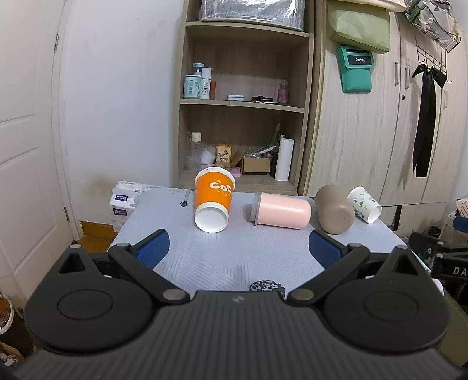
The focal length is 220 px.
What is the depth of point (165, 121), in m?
1.058
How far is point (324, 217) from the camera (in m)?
0.389
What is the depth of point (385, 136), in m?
0.716
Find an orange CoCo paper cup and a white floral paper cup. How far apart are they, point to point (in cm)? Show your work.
Orange CoCo paper cup: at (215, 184), depth ≈ 41.6 cm
White floral paper cup: at (366, 206), depth ≈ 43.8 cm
Difference in the image plane ≈ 34.4 cm
Depth difference = 43.8 − 41.6 = 2.2 cm
Distance = √(difference in the image plane² + depth difference²) = √(34.4² + 2.2²) = 34.5 cm
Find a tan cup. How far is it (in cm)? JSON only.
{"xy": [335, 210], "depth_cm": 37.8}
